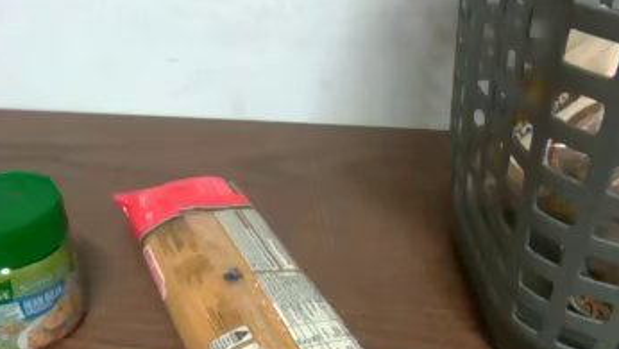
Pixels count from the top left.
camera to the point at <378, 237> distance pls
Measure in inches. It's roughly 17.3 in from the lens.
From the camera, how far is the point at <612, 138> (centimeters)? 22.5 cm, roughly.
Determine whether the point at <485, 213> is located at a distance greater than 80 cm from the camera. no
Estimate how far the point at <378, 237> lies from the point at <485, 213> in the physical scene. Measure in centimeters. It comes to 10.8 cm.
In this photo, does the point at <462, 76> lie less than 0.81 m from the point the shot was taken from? yes
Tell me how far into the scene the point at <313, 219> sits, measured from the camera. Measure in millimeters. The camera is 458 mm from the point at <313, 219>.
